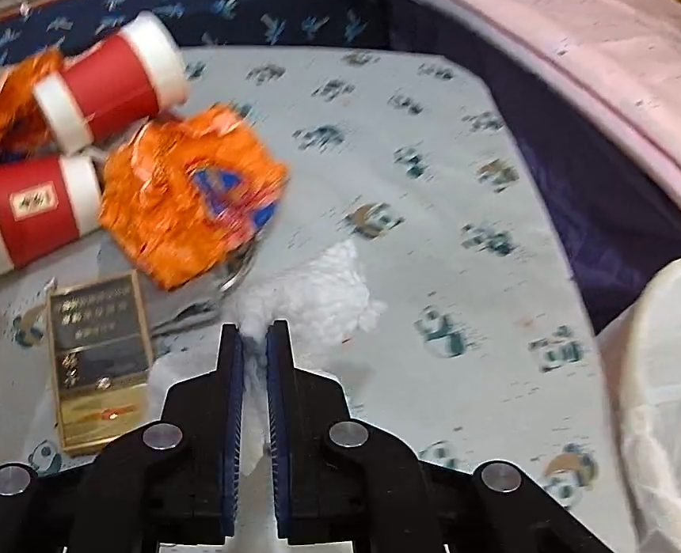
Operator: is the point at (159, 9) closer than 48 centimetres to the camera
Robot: no
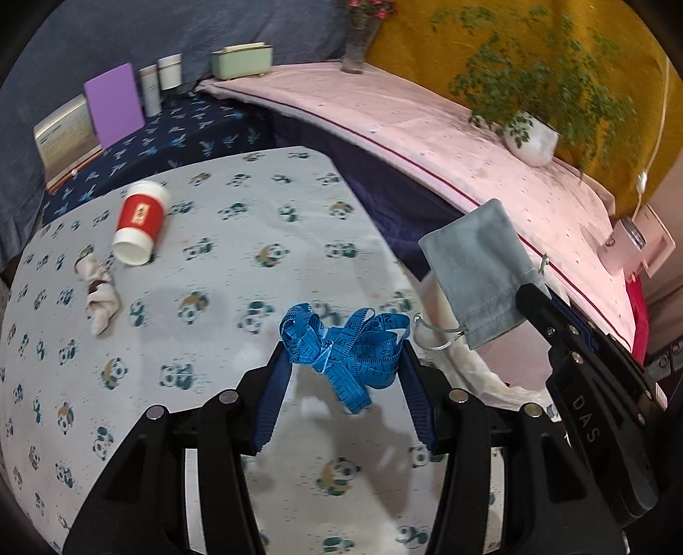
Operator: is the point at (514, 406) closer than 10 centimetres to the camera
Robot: no
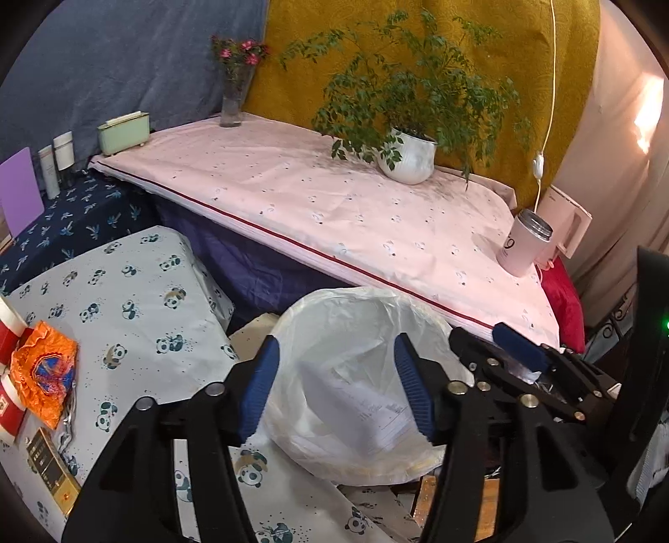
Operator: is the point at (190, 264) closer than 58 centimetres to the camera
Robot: yes
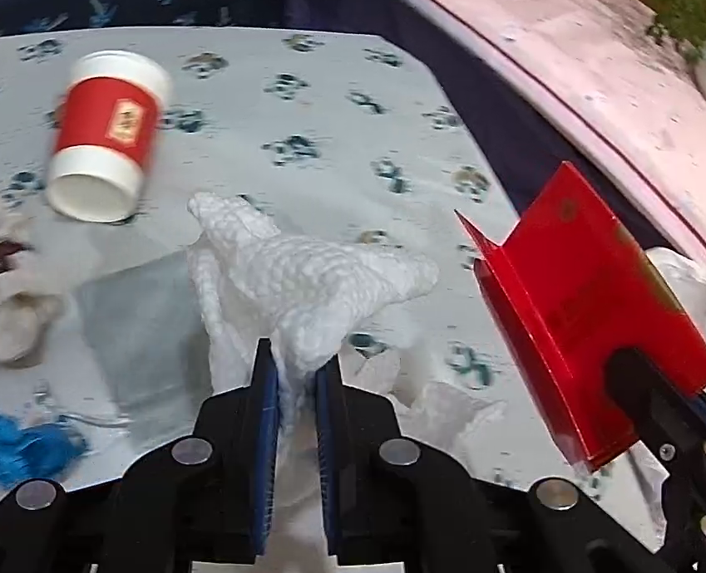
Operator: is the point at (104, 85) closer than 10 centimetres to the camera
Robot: no
